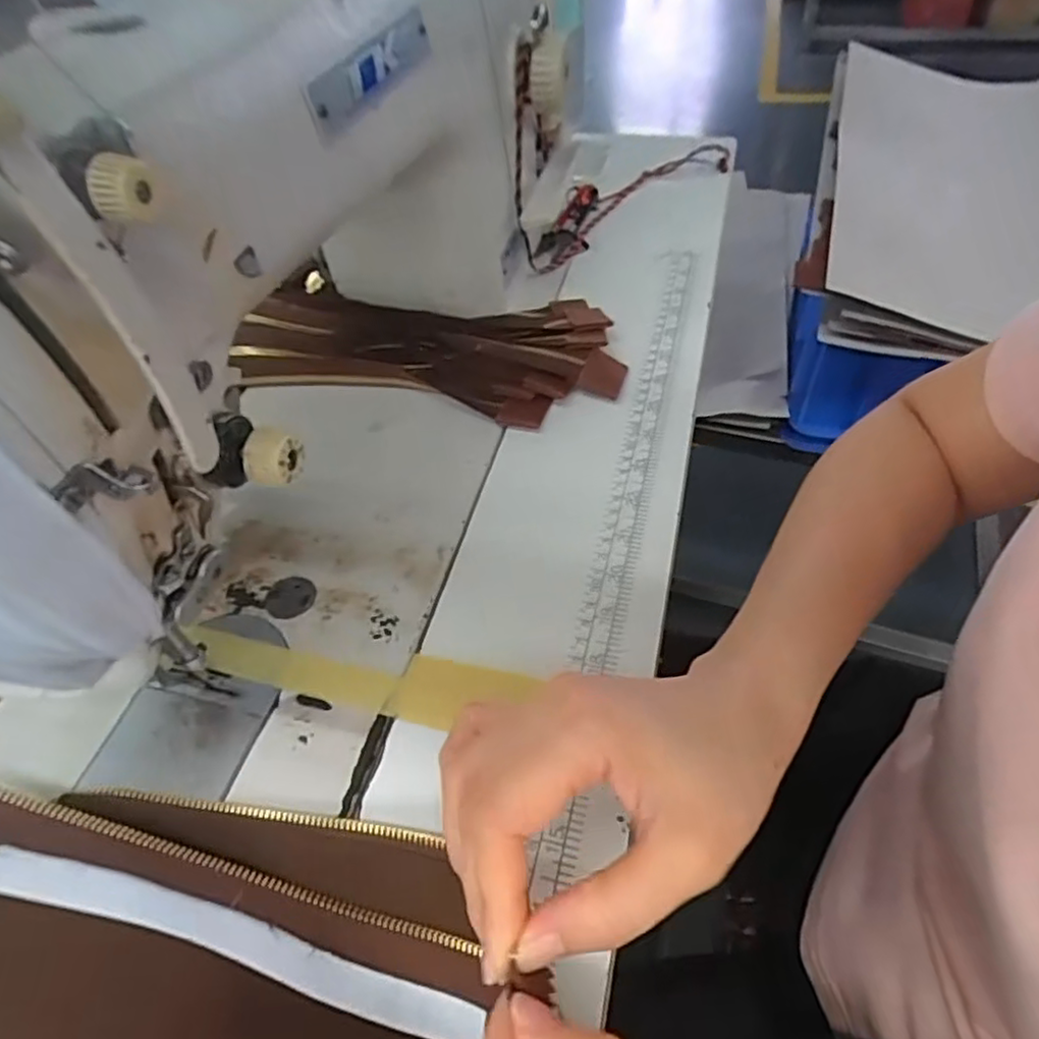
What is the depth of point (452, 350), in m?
0.408
